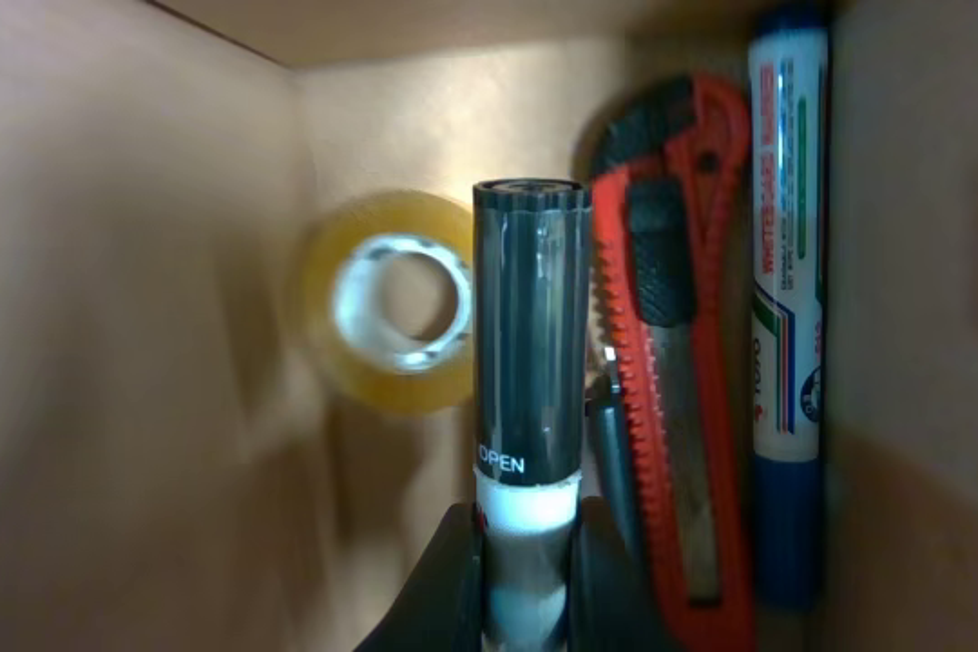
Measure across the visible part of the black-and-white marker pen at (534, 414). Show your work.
True size ≈ 1.3 cm
Edges: (479, 414), (582, 414)
Apparent size = 582 - 479 = 103 px
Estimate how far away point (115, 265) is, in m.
0.101
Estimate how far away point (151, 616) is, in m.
0.107
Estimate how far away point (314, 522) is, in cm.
16.0
